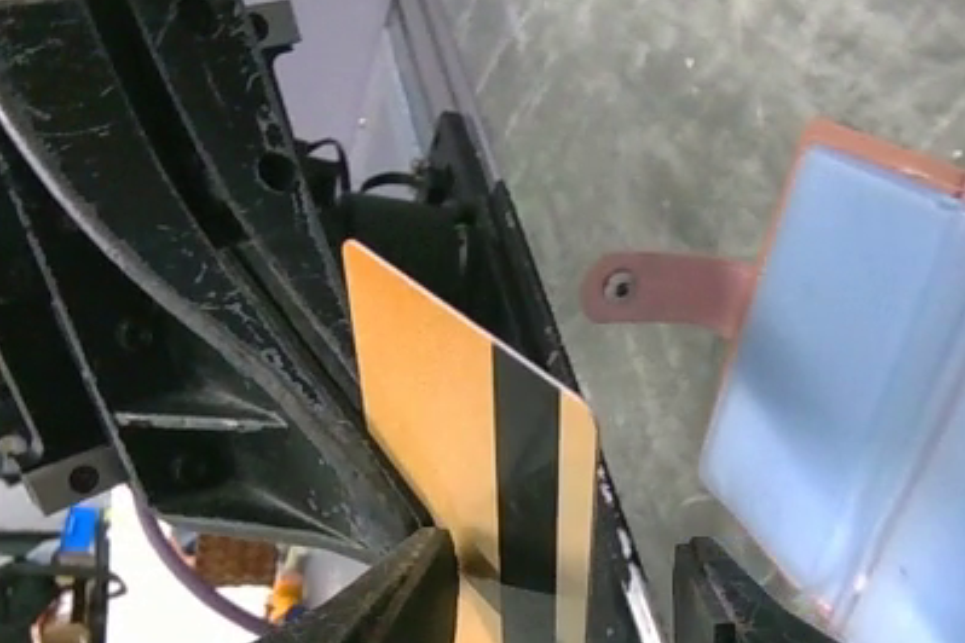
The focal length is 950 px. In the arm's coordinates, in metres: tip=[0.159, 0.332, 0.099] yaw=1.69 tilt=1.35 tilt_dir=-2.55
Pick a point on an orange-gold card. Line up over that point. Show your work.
Orange-gold card: pixel (482, 433)
Going straight down, the gripper lands at: (581, 540)
Error right in the image ≈ 0.013 m (measured in the arm's xy plane; from this camera angle, the point appears left of the landing spot)
Error up in the image ≈ 0.013 m
Image right, in the arm's axes = (cos(yaw), sin(yaw)) = (cos(1.69), sin(1.69)) = (-0.119, 0.993)
Image up, in the arm's axes = (-sin(yaw), cos(yaw)) = (-0.993, -0.119)
Move = error right × image right + error up × image up = 0.013 × (-0.119, 0.993) + 0.013 × (-0.993, -0.119) = (-0.014, 0.011) m
Goal = tip + move = (0.159, 0.332) + (-0.014, 0.011) = (0.145, 0.343) m
Distance to move = √((-0.014)² + 0.011²) = 0.018 m
Lined up before moving (within 0.02 m)? 0.018 < 0.02, so yes
